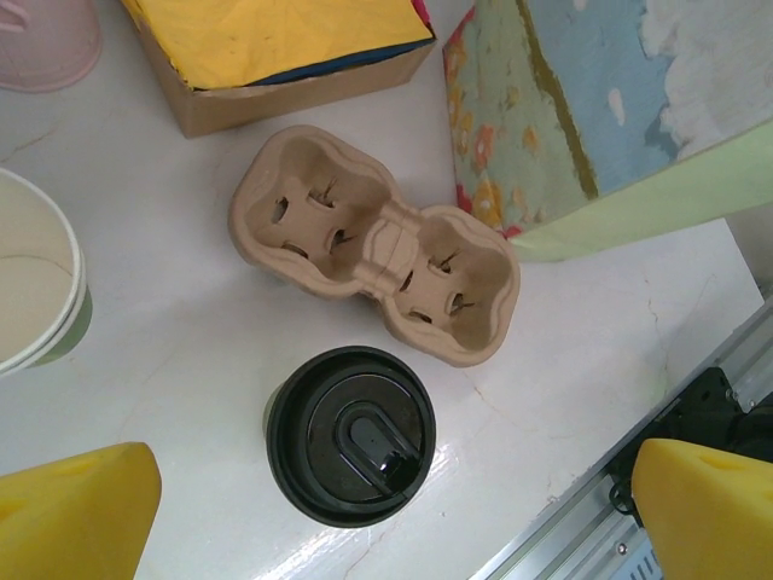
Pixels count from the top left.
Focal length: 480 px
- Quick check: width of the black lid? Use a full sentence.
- The real-world width of the black lid is close to 8.8 cm.
